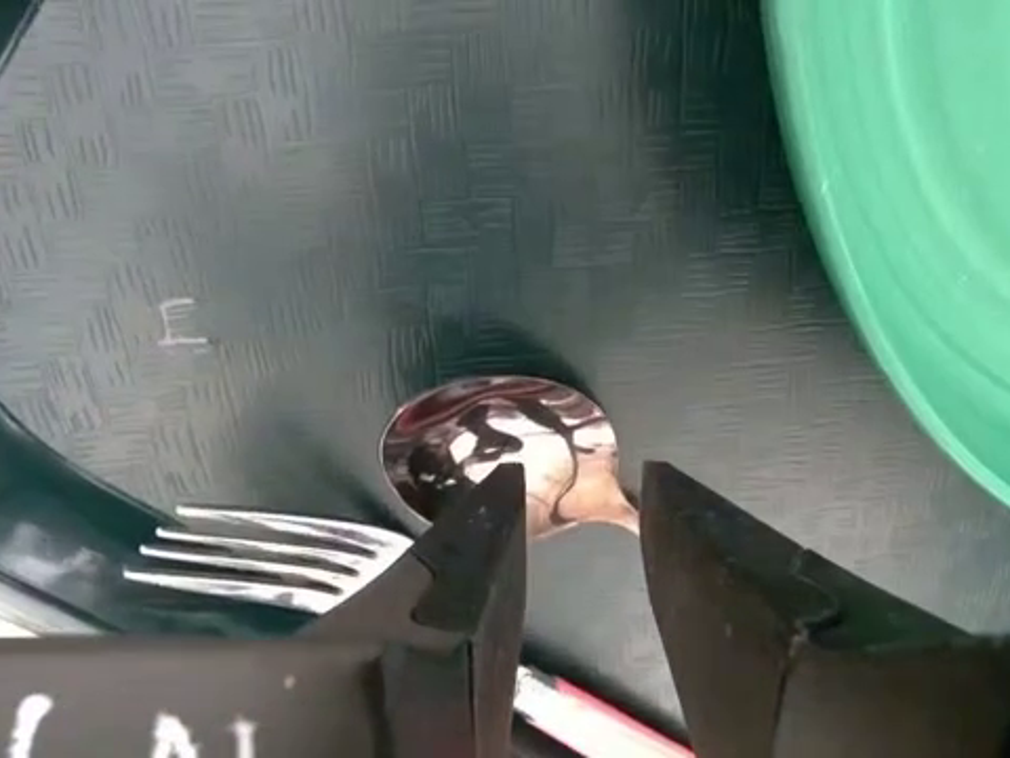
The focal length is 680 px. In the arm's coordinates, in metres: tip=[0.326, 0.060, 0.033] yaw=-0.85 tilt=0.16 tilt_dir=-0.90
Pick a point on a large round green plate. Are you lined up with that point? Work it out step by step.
Large round green plate: pixel (992, 253)
Where the gripper would land: (550, 428)
Offset right in the picture ≈ 0.093 m
Offset up in the picture ≈ 0.033 m
Picture right, in the arm's axes = (cos(yaw), sin(yaw)) = (cos(-0.85), sin(-0.85)) = (0.660, -0.751)
Picture up, in the arm's axes = (-sin(yaw), cos(yaw)) = (0.751, 0.660)
Move = offset right * picture right + offset up * picture up = 0.093 * (0.660, -0.751) + 0.033 * (0.751, 0.660) = (0.086, -0.048) m
Target = tip + move = (0.326, 0.060) + (0.086, -0.048) = (0.412, 0.012) m
Length of the move = sqrt(0.086^2 + (-0.048)^2) = 0.098 m
Lined up (within 0.02 m)? 0.098 >= 0.02, so no
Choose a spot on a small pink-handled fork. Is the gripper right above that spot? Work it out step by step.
Small pink-handled fork: pixel (276, 559)
Where the gripper would land: (550, 428)
Offset right in the picture ≈ -0.058 m
Offset up in the picture ≈ -0.030 m
Picture right, in the arm's axes = (cos(yaw), sin(yaw)) = (cos(-0.85), sin(-0.85)) = (0.660, -0.751)
Picture up, in the arm's axes = (-sin(yaw), cos(yaw)) = (0.751, 0.660)
Move = offset right * picture right + offset up * picture up = -0.058 * (0.660, -0.751) + (-0.030) * (0.751, 0.660) = (-0.061, 0.024) m
Target = tip + move = (0.326, 0.060) + (-0.061, 0.024) = (0.265, 0.084) m
Length of the move = sqrt((-0.061)^2 + 0.024^2) = 0.066 m
Lined up (within 0.02 m)? 0.066 >= 0.02, so no
